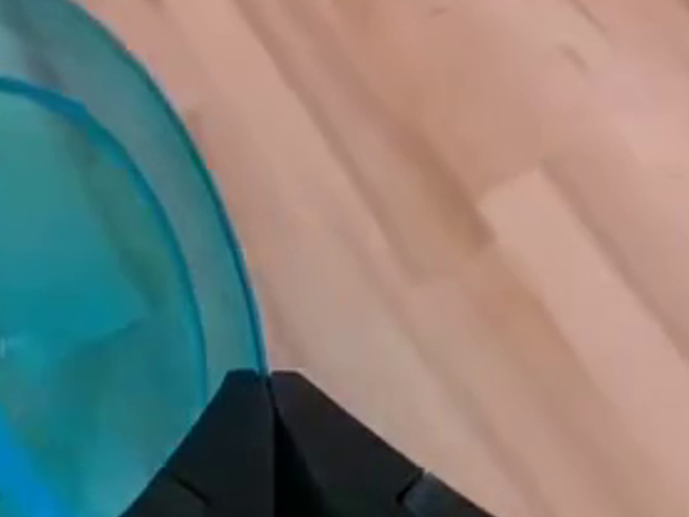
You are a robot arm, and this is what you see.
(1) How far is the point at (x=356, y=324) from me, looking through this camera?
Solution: 230mm, roughly.
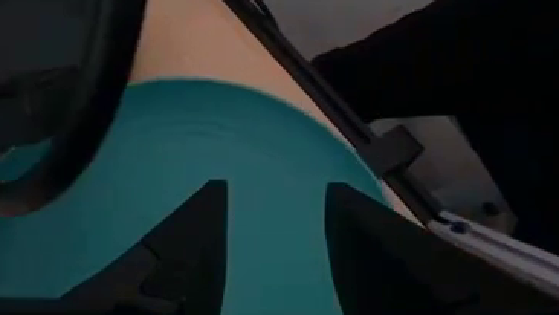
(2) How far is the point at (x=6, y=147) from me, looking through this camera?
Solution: 190mm, roughly.
